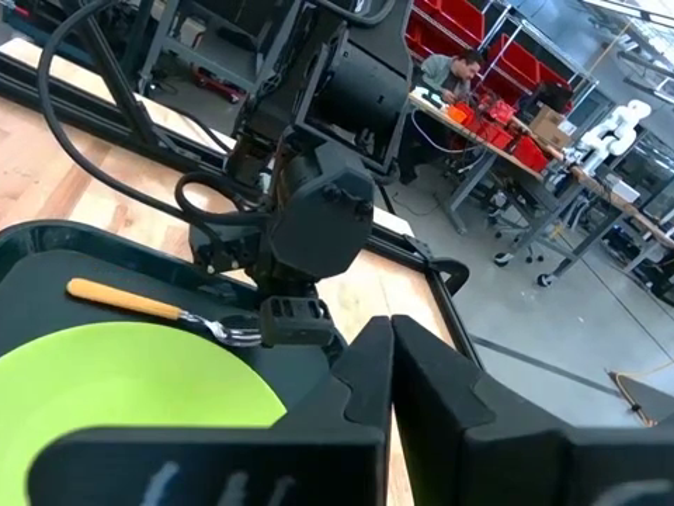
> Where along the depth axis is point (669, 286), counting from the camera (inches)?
Close to 184.8 in.
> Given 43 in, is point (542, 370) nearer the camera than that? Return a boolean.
false
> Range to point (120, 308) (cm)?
Approximately 40.0 cm.
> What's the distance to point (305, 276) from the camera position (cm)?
33.3 cm, roughly.
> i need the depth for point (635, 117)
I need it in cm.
Point (635, 117) sits about 304.3 cm away.
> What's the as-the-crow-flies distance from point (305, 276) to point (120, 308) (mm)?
Approximately 184 mm.
